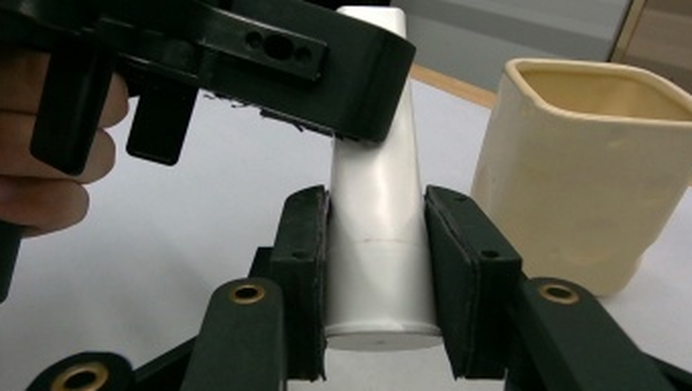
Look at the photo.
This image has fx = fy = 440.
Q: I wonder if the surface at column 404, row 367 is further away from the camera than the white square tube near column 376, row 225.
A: yes
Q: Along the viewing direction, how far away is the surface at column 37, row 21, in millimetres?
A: Roughly 76 millimetres.
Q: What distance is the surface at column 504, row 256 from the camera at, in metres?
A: Roughly 0.067 metres from the viewpoint.
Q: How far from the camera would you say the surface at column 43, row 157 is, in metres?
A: Maybe 0.102 metres.
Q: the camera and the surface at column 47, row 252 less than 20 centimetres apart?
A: no
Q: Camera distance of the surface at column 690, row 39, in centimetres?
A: The camera is 115.1 centimetres from the surface at column 690, row 39.
